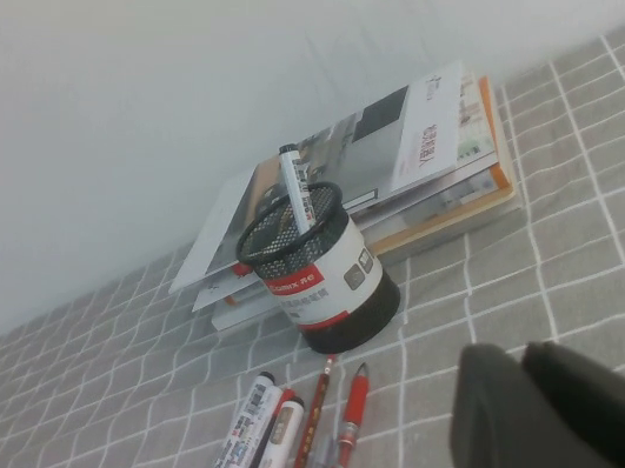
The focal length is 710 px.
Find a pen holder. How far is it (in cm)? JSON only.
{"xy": [327, 283], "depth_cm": 50.6}
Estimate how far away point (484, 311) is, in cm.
47.2
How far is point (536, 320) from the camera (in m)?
0.44
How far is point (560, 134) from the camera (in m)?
0.59
